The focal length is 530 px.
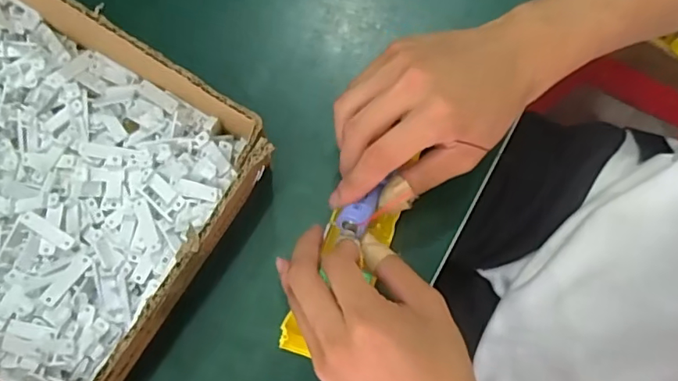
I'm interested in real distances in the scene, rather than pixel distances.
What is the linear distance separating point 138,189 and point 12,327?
0.109 metres

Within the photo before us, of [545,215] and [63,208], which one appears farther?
[545,215]

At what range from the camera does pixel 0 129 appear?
1.208ft

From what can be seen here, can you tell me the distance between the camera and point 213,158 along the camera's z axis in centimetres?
34.3

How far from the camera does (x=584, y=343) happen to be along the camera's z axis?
0.368 meters

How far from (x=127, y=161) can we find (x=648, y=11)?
35.4 cm

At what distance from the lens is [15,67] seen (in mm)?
368

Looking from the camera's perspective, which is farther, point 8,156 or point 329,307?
point 8,156

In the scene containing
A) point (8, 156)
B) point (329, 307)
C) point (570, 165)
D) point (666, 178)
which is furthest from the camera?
point (570, 165)

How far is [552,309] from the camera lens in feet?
1.315

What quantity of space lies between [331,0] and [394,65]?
0.413 feet

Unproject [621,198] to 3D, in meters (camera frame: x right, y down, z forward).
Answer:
(0.215, 0.006, 0.406)

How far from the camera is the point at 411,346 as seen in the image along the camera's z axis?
274mm

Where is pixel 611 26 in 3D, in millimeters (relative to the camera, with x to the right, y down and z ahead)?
(170, -102, 335)

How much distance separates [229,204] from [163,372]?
0.445 ft

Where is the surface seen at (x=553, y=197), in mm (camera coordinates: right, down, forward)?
(176, 6, 439)

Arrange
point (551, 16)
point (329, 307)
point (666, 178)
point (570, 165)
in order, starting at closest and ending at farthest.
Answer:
point (329, 307)
point (551, 16)
point (666, 178)
point (570, 165)

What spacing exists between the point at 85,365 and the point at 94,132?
0.515ft

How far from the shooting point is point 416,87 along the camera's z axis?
296 mm

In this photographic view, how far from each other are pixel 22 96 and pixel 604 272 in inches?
17.19

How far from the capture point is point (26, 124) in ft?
1.194

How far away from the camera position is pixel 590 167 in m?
0.444

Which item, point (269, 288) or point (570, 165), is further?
point (570, 165)
